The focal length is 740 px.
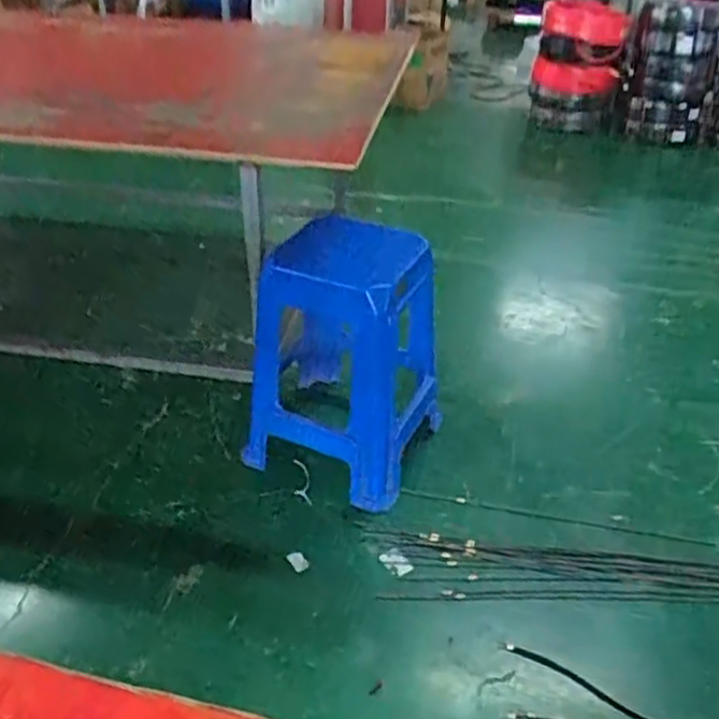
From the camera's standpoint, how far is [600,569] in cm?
152.6

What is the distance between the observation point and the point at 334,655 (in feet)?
4.384

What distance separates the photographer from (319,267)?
1.495 meters

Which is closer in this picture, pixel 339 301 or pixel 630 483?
pixel 339 301

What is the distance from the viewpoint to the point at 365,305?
4.795ft

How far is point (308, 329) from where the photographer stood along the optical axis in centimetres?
172.7

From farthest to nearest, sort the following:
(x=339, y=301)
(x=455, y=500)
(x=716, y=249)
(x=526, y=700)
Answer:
(x=716, y=249)
(x=455, y=500)
(x=339, y=301)
(x=526, y=700)

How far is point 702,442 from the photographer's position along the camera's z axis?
183.0 cm

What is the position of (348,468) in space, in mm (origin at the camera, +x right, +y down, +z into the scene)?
(-24, 238, 1607)

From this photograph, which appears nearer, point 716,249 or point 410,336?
point 410,336

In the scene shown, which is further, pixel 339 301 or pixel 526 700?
pixel 339 301

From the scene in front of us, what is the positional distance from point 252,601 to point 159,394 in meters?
0.628

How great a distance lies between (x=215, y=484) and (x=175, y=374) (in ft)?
1.017

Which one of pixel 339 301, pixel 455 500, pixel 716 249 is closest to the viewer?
pixel 339 301

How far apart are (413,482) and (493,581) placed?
28.8 cm

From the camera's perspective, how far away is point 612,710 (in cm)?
128.0

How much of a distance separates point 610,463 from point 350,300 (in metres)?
0.757

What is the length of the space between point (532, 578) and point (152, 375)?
102.1 cm

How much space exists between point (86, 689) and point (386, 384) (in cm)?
109.3

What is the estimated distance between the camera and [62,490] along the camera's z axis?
1627 millimetres

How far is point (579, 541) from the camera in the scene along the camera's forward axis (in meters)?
1.563

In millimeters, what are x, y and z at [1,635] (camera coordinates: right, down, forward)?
(-679, 524, 1374)

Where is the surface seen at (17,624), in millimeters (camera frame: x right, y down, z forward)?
(-648, 503, 1374)
